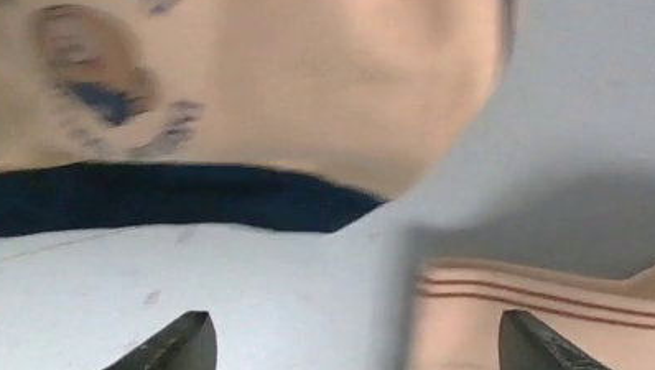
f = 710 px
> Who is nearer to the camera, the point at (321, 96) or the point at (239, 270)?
The closer one is the point at (321, 96).
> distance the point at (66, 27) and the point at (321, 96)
Roughly 4.2 cm in a straight line.
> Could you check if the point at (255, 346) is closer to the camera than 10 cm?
no
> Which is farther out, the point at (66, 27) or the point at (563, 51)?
The point at (563, 51).
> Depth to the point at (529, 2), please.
Estimated at 17.4 cm.
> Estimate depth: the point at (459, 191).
I'd say 18.4 cm.
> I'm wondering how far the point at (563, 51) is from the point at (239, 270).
They're about 9.9 cm apart.
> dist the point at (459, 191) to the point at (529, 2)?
4.9 cm or so.
